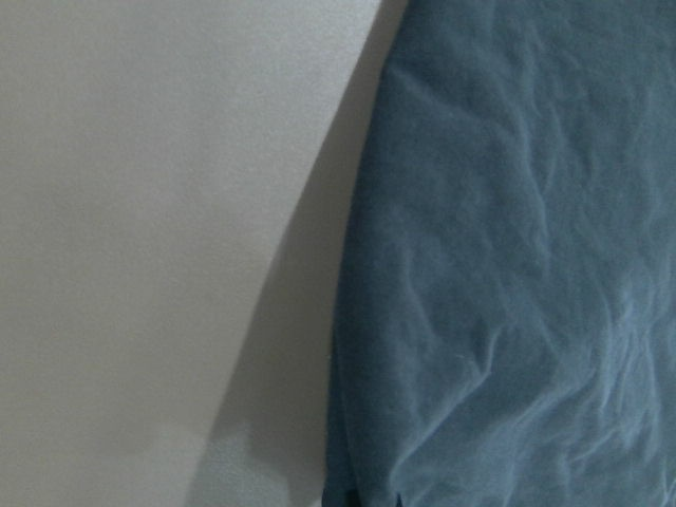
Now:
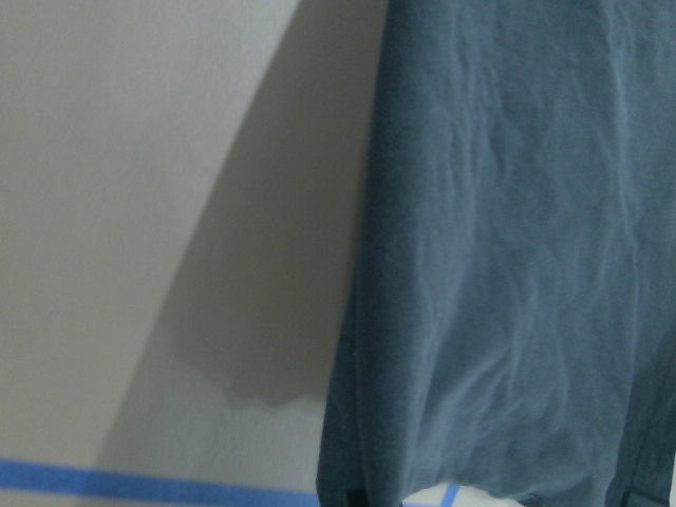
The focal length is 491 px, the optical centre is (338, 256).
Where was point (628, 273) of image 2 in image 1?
out of view
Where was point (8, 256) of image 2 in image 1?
out of view
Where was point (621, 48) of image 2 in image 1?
out of view
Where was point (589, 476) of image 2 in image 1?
out of view
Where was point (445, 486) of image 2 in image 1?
out of view
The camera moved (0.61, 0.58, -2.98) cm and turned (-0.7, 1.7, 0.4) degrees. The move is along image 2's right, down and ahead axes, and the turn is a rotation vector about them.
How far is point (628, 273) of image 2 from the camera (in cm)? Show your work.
Same point in image 1: out of view, so can't triangulate
Depth by eye ~ 30.9 cm
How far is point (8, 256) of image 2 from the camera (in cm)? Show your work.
Same point in image 1: out of view, so can't triangulate
Depth by eye ~ 13.7 cm
